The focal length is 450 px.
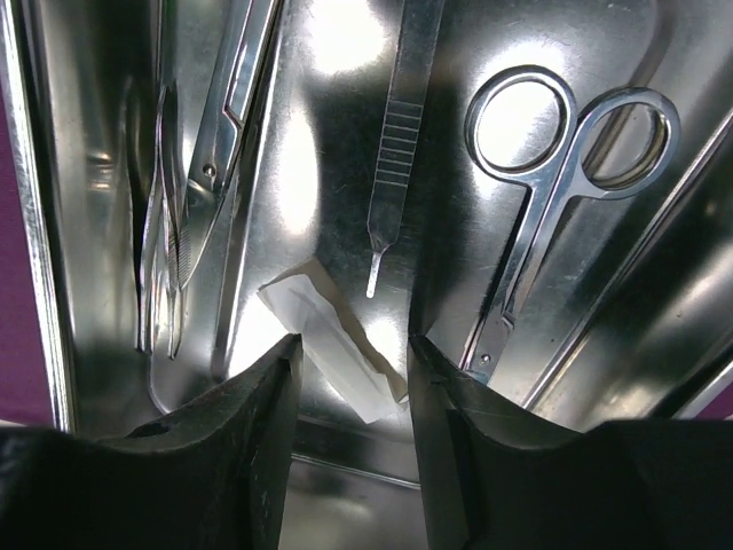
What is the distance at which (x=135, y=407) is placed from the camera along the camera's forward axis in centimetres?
17.4

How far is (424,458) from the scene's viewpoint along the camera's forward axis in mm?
113

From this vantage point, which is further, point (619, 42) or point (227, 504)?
point (619, 42)

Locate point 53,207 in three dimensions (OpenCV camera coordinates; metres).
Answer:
(-0.067, -0.015, 0.094)

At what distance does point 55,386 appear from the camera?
12.0cm

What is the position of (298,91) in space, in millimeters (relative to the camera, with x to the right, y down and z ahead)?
(-18, -49, 117)

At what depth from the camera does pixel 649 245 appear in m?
0.13

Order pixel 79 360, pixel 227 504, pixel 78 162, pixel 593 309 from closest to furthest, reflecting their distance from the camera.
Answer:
pixel 227 504
pixel 78 162
pixel 79 360
pixel 593 309

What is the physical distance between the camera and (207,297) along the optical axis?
155 millimetres

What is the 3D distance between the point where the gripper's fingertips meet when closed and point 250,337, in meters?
0.04

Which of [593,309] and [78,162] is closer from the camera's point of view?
[78,162]

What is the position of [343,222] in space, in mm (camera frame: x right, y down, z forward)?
(-7, -17, 136)

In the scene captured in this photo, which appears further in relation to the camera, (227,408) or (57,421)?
(57,421)

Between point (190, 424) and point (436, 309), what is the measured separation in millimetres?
93

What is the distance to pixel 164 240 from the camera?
14.0 centimetres

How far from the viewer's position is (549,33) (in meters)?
0.10

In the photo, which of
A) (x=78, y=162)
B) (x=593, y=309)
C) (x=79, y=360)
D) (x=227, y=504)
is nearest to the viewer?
(x=227, y=504)

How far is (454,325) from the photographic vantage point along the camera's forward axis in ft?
0.50

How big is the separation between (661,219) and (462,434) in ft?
0.32

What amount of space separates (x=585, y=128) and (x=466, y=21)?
41 mm

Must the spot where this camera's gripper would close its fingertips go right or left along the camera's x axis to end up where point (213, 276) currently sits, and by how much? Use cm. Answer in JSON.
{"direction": "left", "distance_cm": 4.8}

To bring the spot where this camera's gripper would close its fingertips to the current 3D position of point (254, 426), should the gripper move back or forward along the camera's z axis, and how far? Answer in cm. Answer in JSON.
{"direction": "back", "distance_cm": 6.7}

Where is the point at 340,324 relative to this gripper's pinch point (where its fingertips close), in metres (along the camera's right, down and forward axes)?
(-0.005, -0.004, 0.006)

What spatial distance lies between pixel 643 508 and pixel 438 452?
6.3cm

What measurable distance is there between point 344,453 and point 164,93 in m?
0.15

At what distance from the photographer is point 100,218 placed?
120mm
